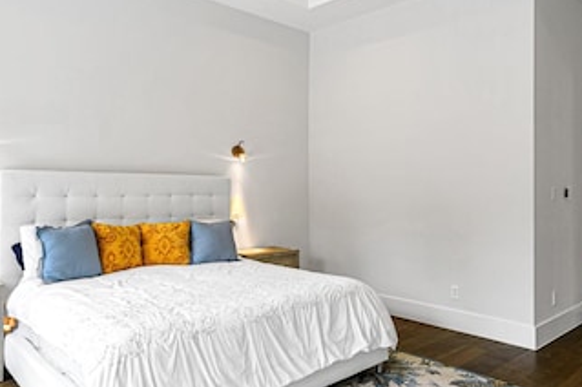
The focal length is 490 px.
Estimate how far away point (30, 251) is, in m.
3.451
